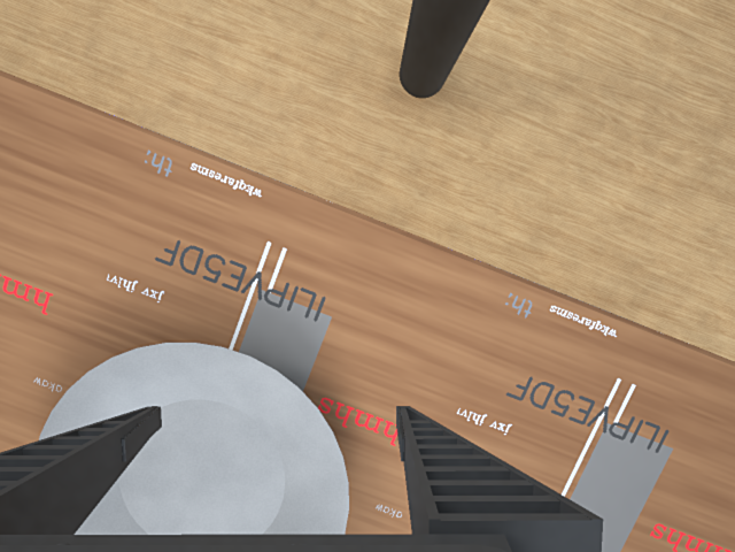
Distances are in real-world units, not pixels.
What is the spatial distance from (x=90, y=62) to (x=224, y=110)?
269mm

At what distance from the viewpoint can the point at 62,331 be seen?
228mm

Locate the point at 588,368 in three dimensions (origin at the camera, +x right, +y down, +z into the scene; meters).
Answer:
(0.109, 0.046, 0.228)

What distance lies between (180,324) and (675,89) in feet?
3.32

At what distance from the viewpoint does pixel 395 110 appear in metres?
0.89

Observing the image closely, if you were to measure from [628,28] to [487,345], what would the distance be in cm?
91.6

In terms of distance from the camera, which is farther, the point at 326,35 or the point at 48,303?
the point at 326,35

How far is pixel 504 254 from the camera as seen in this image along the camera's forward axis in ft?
3.03

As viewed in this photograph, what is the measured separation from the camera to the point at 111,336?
0.748ft

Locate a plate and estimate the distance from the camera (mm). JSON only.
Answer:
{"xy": [211, 446], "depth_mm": 231}

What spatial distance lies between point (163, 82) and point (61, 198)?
785 mm

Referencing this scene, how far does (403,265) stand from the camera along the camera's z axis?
0.728ft

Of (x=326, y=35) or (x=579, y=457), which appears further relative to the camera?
(x=326, y=35)

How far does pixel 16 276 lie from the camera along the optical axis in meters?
0.23

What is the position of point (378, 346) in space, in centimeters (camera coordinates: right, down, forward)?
(0.5, 3.5, 22.7)

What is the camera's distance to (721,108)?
88.1cm

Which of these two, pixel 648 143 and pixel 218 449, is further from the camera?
pixel 648 143

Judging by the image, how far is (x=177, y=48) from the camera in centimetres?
87.7
